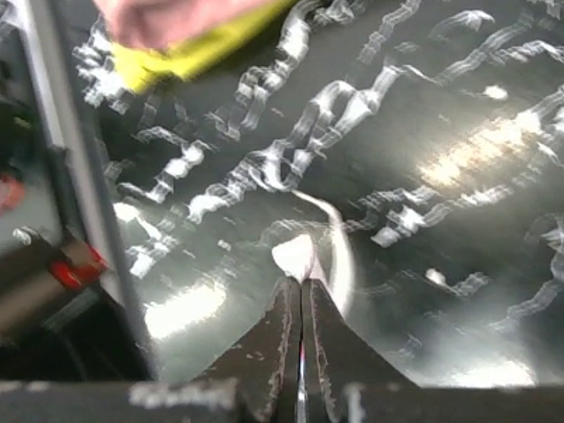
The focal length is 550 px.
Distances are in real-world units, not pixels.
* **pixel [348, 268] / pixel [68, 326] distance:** 15.9 centimeters
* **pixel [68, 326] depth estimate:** 16.2 centimeters
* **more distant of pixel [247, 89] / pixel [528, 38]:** Pixel [247, 89]
